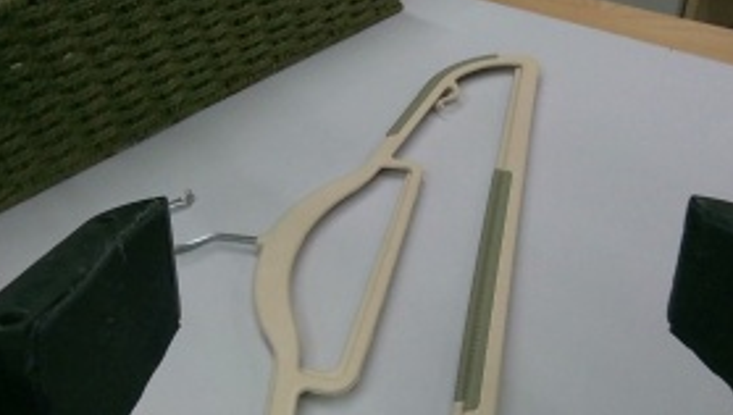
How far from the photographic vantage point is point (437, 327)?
0.852 feet

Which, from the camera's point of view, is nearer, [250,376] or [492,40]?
[250,376]

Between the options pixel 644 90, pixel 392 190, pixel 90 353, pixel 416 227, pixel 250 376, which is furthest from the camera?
pixel 644 90

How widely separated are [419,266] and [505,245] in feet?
0.148

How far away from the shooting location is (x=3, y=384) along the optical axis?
62 mm

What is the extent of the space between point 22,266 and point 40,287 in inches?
11.91

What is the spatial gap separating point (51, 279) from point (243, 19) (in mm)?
382

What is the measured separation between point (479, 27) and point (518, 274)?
0.272m

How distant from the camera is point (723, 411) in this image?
0.215m

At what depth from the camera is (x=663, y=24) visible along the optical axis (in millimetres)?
476

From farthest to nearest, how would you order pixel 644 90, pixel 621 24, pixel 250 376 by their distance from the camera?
pixel 621 24 → pixel 644 90 → pixel 250 376

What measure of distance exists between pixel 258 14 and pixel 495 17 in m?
0.203

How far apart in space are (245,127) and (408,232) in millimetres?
162

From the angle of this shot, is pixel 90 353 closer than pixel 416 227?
Yes

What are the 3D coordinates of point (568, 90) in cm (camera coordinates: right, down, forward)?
(13.9, -8.0, 38.7)

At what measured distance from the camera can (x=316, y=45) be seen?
18.51 inches

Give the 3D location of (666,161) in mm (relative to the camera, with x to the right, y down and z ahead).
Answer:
(171, -26, 322)

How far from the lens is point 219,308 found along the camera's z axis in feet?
0.932

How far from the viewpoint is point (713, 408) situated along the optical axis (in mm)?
216

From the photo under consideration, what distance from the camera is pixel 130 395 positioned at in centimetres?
8.0

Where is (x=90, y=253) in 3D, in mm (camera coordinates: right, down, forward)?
(-36, 6, 75)

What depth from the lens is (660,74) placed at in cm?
38.6

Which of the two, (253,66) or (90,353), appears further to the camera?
(253,66)
